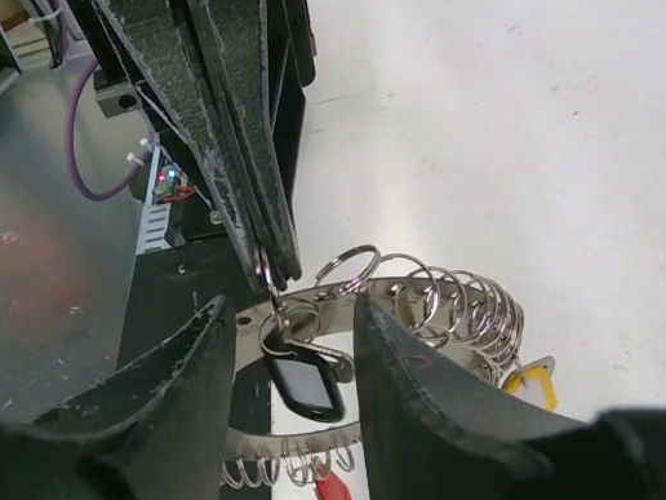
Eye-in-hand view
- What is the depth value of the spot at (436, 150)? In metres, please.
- 0.490 m.
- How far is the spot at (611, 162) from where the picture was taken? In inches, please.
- 17.5 in.
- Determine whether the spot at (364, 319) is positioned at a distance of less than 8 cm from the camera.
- No.
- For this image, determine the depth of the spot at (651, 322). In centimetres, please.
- 36.9 cm.
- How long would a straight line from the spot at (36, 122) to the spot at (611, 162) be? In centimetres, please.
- 61.5 cm.
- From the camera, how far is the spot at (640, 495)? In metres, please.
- 0.031 m.
